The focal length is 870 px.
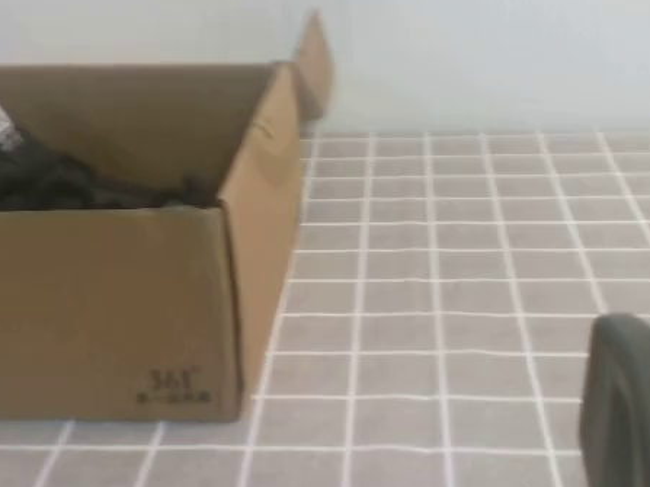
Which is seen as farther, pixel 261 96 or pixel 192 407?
pixel 261 96

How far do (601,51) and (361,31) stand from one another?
19.8 cm

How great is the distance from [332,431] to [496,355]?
0.108 metres

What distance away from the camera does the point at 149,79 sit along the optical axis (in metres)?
0.577

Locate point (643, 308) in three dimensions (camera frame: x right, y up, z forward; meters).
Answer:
(0.186, -0.038, 0.519)

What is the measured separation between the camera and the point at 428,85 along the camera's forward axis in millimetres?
749

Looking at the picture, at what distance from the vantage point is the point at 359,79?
750 millimetres

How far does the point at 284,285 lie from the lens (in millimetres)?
558

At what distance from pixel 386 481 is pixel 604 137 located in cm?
44.3

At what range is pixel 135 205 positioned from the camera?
53.8 centimetres

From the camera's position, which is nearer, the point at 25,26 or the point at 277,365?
the point at 277,365

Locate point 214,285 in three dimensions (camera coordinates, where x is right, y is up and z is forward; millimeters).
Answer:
(-51, -20, 407)

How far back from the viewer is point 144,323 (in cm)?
42.0

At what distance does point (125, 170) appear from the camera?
0.611m

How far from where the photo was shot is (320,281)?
22.11 inches

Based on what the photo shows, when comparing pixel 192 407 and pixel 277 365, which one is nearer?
pixel 192 407

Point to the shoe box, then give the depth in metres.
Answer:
(47,288), 0.414 metres

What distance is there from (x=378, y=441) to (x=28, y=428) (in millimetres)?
178
